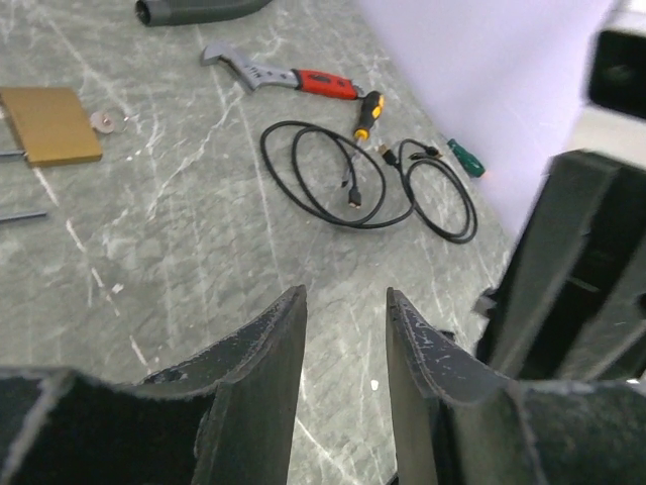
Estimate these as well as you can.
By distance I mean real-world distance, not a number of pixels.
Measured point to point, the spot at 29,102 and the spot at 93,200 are 8.5 centimetres apart.
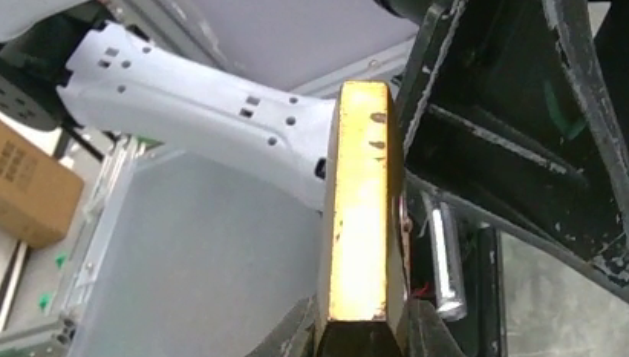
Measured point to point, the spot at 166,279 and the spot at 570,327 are 45.3 centimetres apart.
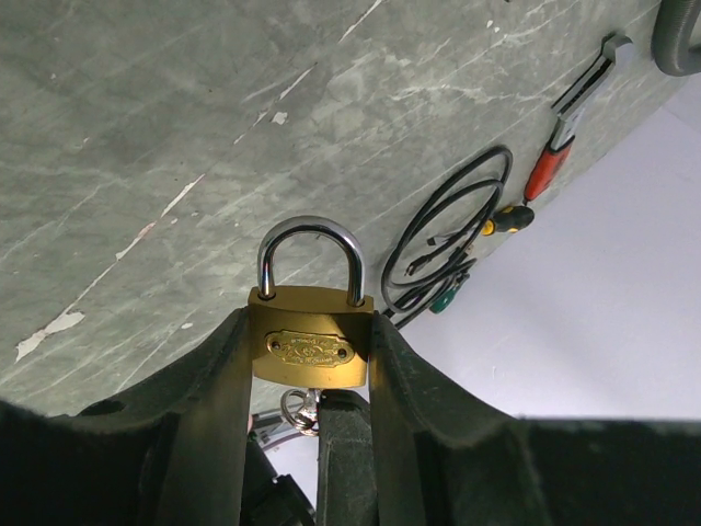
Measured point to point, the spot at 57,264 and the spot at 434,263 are 38.3 centimetres apart.
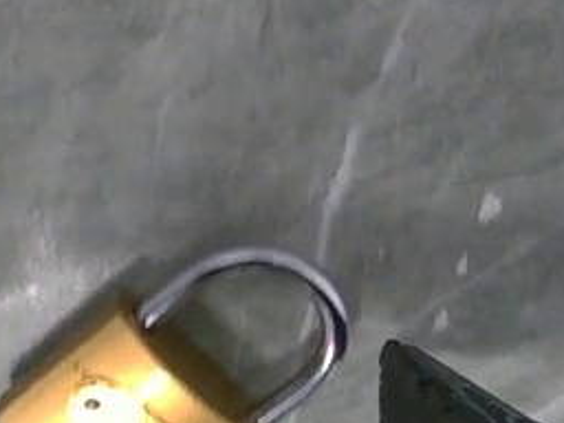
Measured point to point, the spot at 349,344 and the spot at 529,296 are 3.0 centimetres apart.
